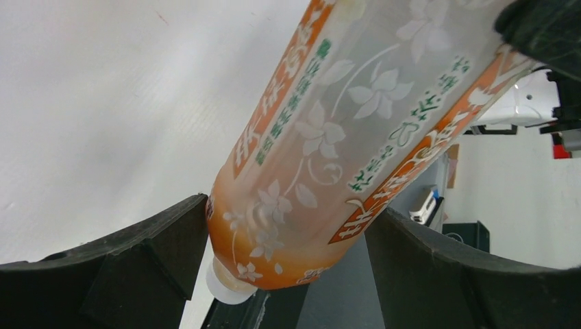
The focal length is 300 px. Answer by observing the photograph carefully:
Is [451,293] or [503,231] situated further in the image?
[503,231]

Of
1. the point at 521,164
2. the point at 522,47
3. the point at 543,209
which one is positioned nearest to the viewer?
the point at 522,47

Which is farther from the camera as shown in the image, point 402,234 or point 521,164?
point 521,164

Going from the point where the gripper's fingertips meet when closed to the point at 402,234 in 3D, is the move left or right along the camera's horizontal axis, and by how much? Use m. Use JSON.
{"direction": "right", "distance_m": 0.038}

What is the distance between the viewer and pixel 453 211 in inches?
94.81

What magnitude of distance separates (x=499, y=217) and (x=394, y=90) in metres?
2.59

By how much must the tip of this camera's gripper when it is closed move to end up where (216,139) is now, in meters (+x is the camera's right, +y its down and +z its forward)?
(-0.088, -0.050, 0.201)

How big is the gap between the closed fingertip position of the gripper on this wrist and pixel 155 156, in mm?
203

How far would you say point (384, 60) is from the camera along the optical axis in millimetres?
70

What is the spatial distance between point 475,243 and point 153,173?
7.383 ft

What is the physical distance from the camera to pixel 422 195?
72.3cm

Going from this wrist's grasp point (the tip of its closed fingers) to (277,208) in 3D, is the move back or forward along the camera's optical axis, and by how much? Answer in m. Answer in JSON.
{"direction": "back", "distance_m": 0.052}

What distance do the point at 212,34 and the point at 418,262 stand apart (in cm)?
36.4

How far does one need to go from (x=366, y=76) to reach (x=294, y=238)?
57 millimetres

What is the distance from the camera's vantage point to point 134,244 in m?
0.08

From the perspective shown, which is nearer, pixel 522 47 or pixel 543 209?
pixel 522 47

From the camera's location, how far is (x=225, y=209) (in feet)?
0.35

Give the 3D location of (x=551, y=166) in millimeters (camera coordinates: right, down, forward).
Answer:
(1850, -9, 2119)

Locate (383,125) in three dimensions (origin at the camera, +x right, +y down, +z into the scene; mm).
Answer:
(23, -11, 77)

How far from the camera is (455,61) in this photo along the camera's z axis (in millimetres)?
65

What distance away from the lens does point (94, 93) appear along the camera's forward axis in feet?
0.87

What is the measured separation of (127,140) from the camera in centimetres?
28.1

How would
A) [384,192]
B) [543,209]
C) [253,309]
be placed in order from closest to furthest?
[384,192]
[253,309]
[543,209]

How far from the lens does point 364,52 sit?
0.234 ft

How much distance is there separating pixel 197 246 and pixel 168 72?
0.25m

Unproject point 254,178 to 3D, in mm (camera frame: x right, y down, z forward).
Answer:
(-13, 3, 98)

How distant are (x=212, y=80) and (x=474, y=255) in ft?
1.11
